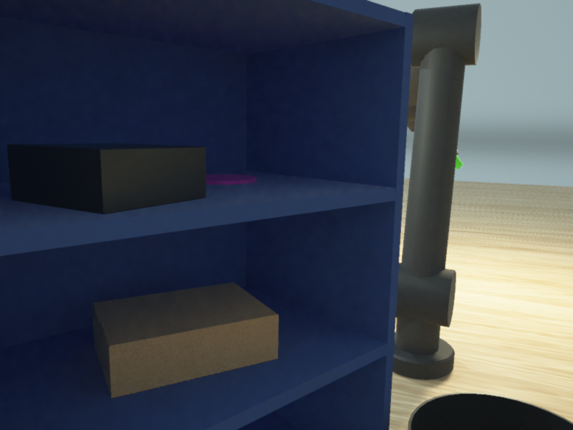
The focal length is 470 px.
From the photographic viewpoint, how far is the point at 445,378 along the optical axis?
849mm

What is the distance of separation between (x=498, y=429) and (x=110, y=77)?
634 mm

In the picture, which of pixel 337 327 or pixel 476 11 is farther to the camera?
pixel 476 11

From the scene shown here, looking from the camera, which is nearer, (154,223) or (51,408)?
(154,223)

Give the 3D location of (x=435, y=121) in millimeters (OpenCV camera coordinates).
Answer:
(265, -167, 843)

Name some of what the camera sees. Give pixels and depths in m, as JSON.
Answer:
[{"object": "coaster", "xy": [228, 179], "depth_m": 0.529}, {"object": "box", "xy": [181, 336], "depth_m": 0.443}]

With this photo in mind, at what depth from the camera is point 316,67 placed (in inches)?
22.74

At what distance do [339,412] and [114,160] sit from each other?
0.450m

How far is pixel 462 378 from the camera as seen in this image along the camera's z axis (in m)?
0.850

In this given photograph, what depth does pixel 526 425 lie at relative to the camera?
0.568 meters

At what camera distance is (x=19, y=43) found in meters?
0.485

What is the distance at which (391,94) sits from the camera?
0.503m

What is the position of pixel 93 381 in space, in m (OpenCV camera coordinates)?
(-0.183, 0.158, 0.449)

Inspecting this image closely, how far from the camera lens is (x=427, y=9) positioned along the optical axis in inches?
34.03

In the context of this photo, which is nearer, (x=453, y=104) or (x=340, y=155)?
(x=340, y=155)

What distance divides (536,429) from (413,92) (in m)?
0.686

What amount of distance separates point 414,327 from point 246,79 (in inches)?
20.58

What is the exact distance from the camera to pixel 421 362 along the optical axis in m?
0.835
